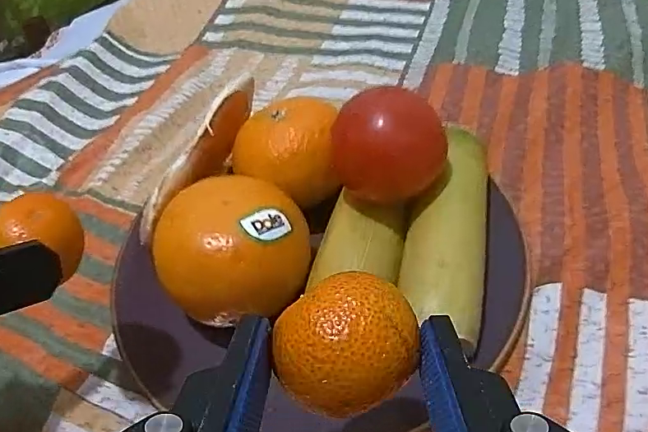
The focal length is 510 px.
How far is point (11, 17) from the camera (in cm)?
119.4
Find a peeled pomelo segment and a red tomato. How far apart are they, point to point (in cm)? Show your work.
Peeled pomelo segment: at (206, 155), depth ≈ 24.5 cm
Red tomato: at (389, 140), depth ≈ 19.6 cm
Offset in the image plane ≈ 8.5 cm
Depth offset = 24.5 - 19.6 = 4.9 cm
Straight-line distance = sqrt(offset in the image plane^2 + depth offset^2) = sqrt(8.5^2 + 4.9^2) = 9.8 cm
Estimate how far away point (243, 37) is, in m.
0.427
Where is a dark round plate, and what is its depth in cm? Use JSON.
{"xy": [160, 344], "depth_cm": 21.3}
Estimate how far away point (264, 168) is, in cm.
23.7
